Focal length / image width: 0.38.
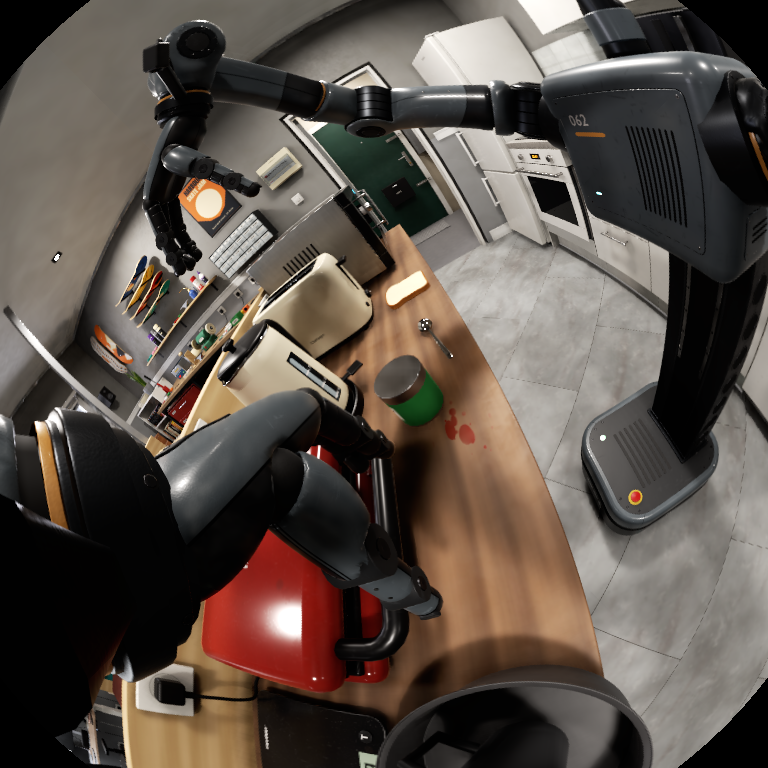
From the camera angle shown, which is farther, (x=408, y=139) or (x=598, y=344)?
(x=408, y=139)

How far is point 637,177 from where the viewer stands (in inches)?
7.02

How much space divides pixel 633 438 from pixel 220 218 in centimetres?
317.9

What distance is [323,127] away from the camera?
8.778ft

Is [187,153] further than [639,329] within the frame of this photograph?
No

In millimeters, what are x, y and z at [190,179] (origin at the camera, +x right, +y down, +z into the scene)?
(-1748, -1848, 1757)

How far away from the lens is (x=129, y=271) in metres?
2.19

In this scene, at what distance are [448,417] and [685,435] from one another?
0.78 metres

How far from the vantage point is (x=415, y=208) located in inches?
140.11

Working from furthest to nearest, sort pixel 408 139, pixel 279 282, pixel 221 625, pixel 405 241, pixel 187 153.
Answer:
pixel 408 139 > pixel 405 241 > pixel 279 282 > pixel 221 625 > pixel 187 153

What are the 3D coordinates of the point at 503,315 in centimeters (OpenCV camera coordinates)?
(78.7, -45.1, 177.3)

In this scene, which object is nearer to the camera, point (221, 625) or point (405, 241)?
point (221, 625)

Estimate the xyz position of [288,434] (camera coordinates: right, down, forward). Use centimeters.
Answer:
(-3.2, 1.7, 9.3)

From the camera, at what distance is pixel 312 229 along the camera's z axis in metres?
0.74

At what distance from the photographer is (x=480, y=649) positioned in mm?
181

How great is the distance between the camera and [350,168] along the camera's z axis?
122.58 inches

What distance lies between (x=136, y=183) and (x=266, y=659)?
3404 millimetres

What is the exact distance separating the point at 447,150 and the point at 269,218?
1.67 meters

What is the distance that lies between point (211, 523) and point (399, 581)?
0.08 m

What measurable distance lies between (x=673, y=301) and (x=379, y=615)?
775mm

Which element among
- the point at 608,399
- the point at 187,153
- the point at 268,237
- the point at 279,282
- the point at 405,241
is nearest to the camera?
the point at 187,153

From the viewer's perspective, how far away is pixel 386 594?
9.7cm

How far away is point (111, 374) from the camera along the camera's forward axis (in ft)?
9.99
